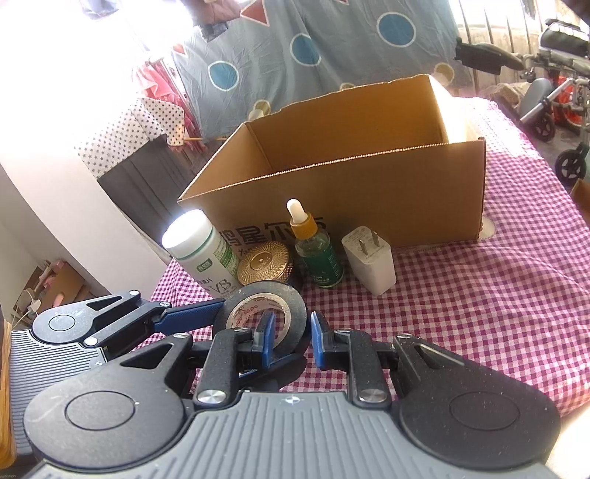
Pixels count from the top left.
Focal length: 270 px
Compare the depth of point x=468, y=63 and point x=393, y=299. Which is farther? Return JSON.

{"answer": "point x=468, y=63"}

how far between point x=299, y=84 and point x=457, y=202
Use cm. Return JSON.

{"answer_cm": 143.0}

How much is the distance from point x=291, y=174 to point x=372, y=264, in cm? Return JSON.

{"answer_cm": 9.5}

